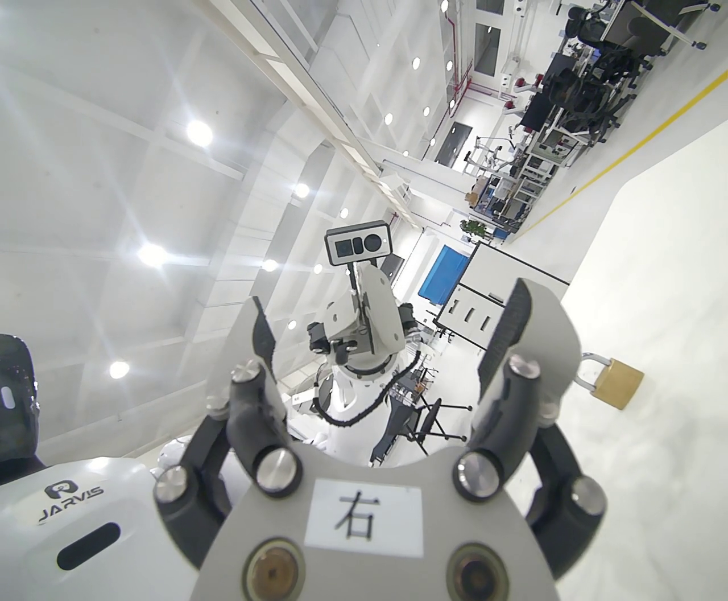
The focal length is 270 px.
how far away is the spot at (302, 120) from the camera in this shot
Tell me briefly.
Estimated at 3.44 metres.
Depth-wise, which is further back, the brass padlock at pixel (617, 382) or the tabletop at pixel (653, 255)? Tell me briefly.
Farther: the tabletop
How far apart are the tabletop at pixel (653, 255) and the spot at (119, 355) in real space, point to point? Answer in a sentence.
It comes to 4.37 metres.
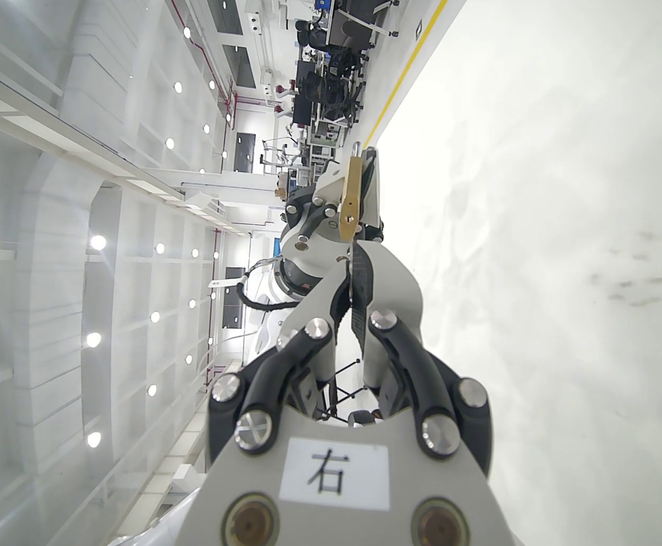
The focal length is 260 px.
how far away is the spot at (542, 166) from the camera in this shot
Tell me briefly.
Estimated at 0.19 metres.
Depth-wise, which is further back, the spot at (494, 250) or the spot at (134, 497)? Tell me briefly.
Farther: the spot at (134, 497)
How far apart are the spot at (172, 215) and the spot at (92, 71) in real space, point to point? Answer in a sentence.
It comes to 2.48 metres.
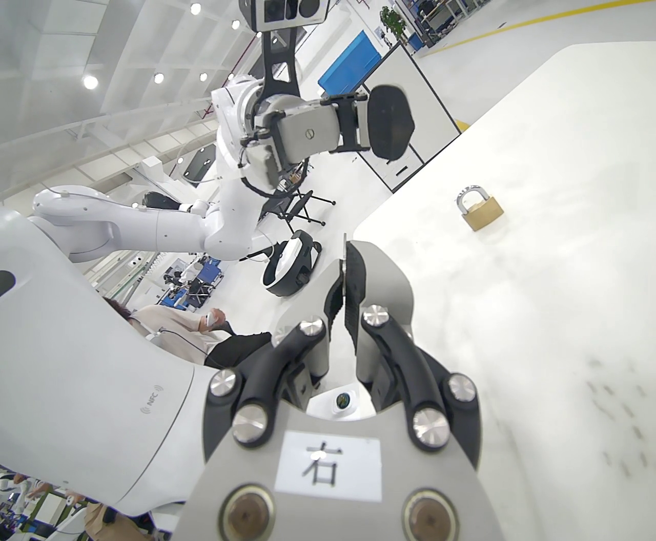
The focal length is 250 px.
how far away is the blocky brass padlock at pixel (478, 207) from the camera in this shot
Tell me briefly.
Estimated at 0.32 metres.
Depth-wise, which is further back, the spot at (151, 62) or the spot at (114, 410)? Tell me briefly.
Farther: the spot at (151, 62)
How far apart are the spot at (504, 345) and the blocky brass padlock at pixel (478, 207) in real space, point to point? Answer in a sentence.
It comes to 0.18 metres.
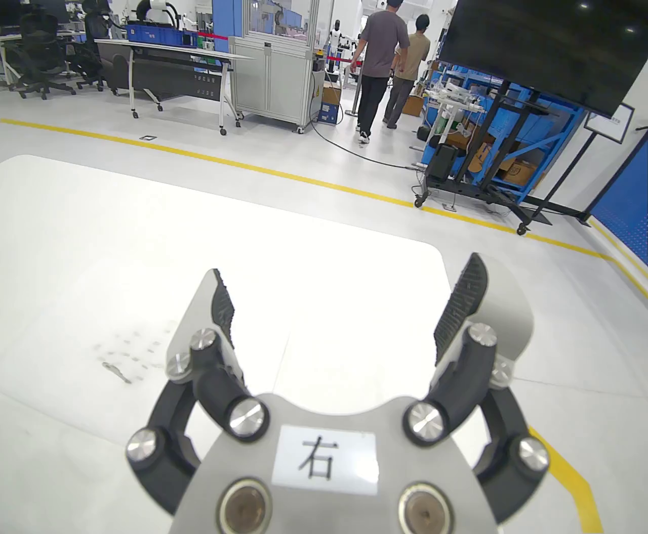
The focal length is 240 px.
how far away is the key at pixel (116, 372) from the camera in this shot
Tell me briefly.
Estimated at 0.25 metres.
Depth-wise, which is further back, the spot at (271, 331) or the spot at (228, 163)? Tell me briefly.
Farther: the spot at (228, 163)
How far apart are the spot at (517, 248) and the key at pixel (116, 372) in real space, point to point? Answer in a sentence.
It comes to 2.37 metres.
